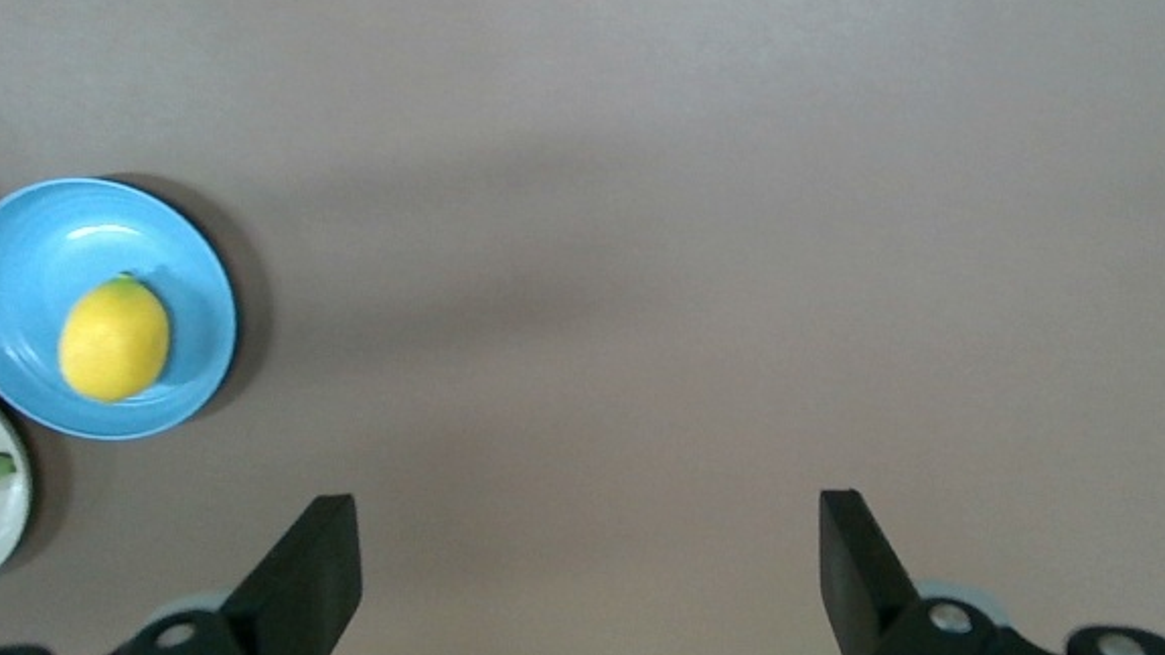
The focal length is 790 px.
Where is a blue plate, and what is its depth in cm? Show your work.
Position in the image: (67, 234)
Endpoints: (113, 183), (113, 439)
Span in pixels = 439 - 183 = 256 px
Real span ≈ 19.4 cm
Depth = focal length * real span / span in pixels = 790 * 19.4 / 256 = 59.9 cm
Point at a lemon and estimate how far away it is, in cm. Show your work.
Position in the image: (114, 345)
Endpoints: (89, 292), (138, 392)
Span in pixels = sqrt((138 - 89)^2 + (392 - 292)^2) = 111 px
Real span ≈ 7.8 cm
Depth = focal length * real span / span in pixels = 790 * 7.8 / 111 = 55.5 cm
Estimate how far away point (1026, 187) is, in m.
0.575
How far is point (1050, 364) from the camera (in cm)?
60.1
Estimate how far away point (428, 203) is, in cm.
57.6
